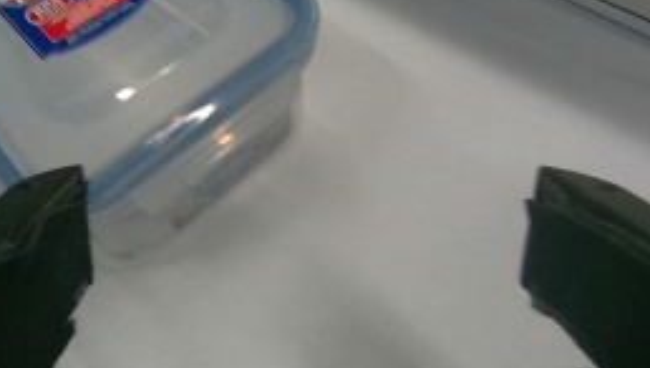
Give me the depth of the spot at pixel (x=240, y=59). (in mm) 132mm
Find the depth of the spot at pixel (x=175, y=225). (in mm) 166mm
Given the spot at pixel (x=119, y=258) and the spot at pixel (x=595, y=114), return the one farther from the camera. The spot at pixel (x=595, y=114)
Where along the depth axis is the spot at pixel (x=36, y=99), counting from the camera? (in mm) 124mm
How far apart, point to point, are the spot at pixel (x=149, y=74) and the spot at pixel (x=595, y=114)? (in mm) 143mm
